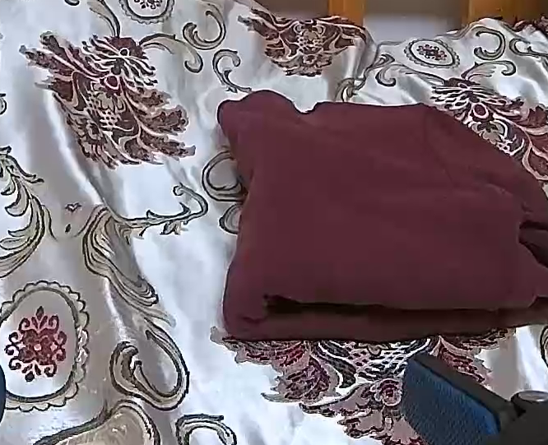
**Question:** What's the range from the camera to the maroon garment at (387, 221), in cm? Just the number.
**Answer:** 33.9

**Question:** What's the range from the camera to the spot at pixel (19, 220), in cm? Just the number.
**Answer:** 37.3

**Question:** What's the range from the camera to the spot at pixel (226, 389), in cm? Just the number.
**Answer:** 30.0

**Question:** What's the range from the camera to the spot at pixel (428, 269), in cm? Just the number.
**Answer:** 31.7

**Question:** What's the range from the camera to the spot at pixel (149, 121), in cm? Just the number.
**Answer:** 53.8

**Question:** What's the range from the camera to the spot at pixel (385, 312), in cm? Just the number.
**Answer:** 33.1

